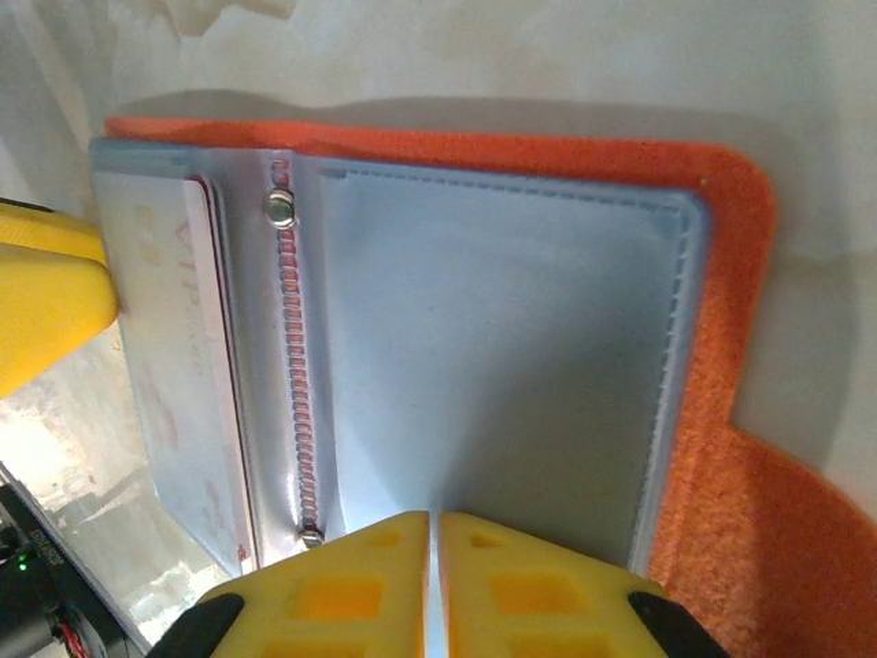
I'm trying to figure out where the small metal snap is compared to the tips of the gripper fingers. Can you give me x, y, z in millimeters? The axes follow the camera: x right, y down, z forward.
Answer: (-28, -57, -2)
